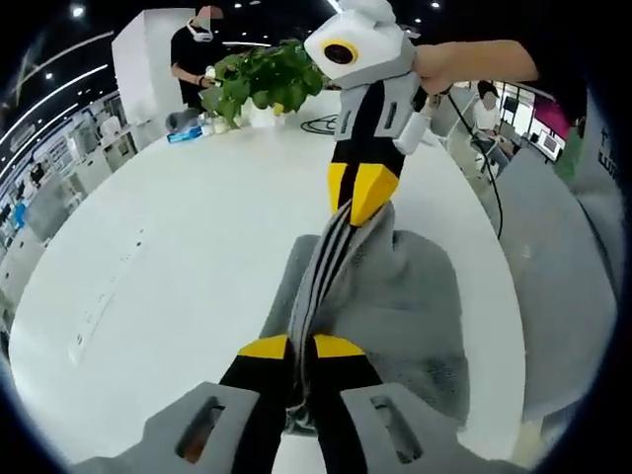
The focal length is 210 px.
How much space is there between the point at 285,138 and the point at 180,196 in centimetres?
31.4

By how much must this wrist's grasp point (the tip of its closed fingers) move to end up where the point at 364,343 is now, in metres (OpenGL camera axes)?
(0.045, -0.027, -0.017)

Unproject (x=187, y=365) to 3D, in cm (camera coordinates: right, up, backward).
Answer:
(-11.8, -12.1, -15.2)

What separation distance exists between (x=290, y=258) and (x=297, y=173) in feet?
0.672

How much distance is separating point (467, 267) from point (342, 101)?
10.08 inches

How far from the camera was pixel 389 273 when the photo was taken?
176 mm

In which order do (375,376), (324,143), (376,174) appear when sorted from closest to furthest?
(375,376), (376,174), (324,143)

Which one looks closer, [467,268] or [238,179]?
[467,268]

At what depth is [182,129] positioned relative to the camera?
585 mm

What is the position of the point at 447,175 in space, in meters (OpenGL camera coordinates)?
(0.325, 0.154, -0.395)

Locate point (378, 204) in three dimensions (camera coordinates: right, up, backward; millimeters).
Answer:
(51, 26, -146)

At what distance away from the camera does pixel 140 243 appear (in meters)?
0.265

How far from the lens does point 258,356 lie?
79 millimetres

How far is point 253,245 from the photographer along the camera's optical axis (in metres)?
0.258

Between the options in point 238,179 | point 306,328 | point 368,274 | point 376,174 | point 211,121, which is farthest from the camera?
point 211,121

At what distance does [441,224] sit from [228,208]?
336 millimetres

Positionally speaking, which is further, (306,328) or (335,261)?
(335,261)

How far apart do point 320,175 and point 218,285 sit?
261 millimetres

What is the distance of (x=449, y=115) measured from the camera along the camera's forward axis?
0.871 meters

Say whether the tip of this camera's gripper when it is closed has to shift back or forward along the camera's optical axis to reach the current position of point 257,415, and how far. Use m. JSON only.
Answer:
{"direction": "back", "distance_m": 0.079}

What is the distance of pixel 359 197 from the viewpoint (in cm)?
14.3

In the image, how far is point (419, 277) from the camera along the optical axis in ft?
0.561

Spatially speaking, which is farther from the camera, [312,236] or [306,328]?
[312,236]

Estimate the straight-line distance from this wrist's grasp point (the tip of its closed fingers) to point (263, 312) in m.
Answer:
0.086

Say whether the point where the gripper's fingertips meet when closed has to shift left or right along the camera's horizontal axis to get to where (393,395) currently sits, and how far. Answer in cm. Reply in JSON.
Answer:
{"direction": "right", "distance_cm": 3.0}

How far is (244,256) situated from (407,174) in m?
0.349

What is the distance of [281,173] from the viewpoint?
0.379 meters
